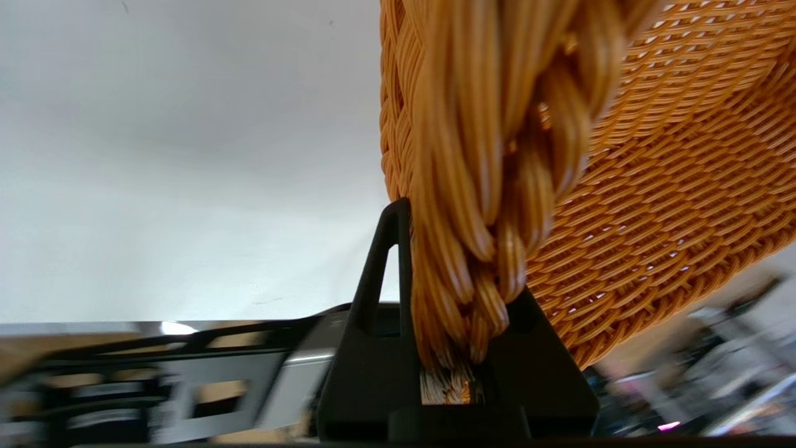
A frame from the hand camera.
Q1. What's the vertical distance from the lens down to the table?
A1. 25.5 cm

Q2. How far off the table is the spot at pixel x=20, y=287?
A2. 0.0 cm

